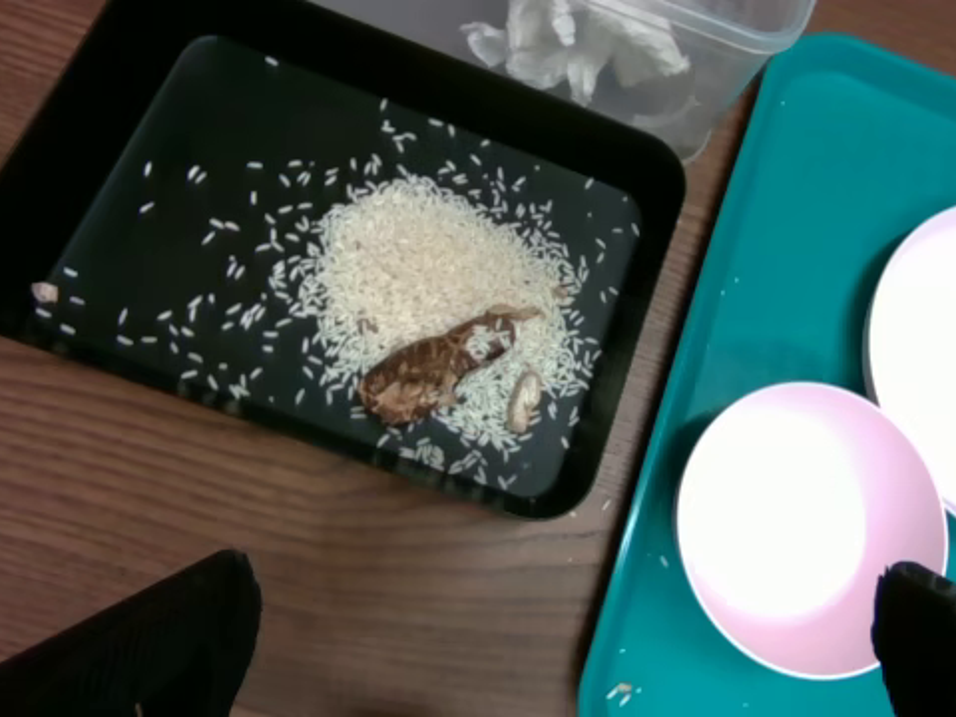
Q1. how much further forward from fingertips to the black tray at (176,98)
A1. about 10.4 inches

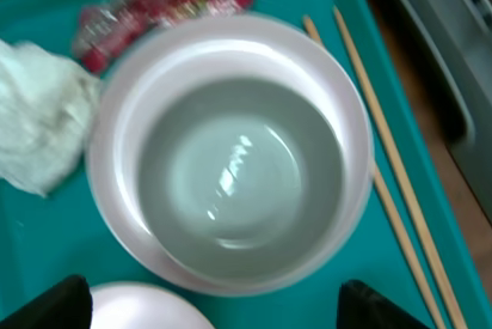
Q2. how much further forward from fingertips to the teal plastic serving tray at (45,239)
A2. about 5.7 inches

